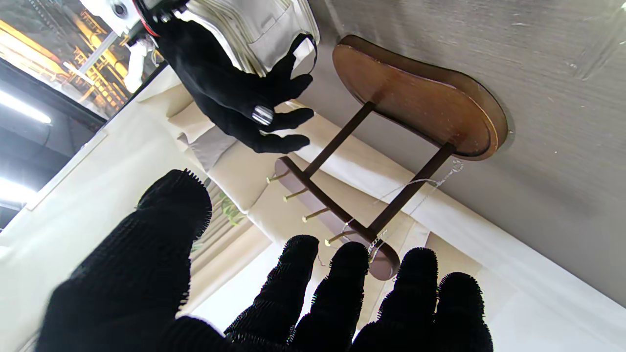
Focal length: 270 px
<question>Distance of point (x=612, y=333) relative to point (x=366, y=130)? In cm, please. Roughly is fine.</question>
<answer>About 46 cm, straight-line.</answer>
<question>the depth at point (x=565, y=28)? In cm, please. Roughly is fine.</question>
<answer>Roughly 14 cm from the viewpoint.</answer>
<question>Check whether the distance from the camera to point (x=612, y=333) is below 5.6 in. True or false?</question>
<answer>False.</answer>
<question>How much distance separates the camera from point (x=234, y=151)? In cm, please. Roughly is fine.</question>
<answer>It's about 64 cm away.</answer>
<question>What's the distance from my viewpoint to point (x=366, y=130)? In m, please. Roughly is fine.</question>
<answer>Roughly 0.53 m.</answer>
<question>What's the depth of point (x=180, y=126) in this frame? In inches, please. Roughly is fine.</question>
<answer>It's roughly 28 in from the lens.</answer>
